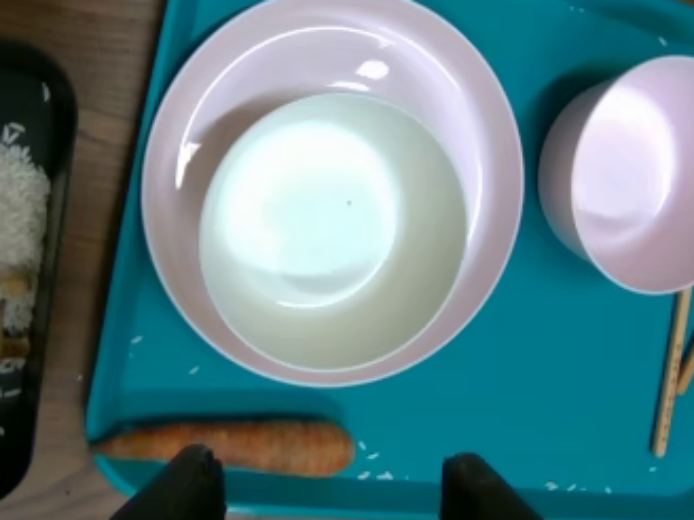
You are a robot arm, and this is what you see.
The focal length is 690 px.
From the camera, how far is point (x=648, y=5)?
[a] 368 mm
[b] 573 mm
a
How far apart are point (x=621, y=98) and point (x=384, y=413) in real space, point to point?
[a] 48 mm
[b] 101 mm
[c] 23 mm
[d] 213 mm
d
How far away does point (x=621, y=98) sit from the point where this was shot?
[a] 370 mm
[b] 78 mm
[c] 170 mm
a
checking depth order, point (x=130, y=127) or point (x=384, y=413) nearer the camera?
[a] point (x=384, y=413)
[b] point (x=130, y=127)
b
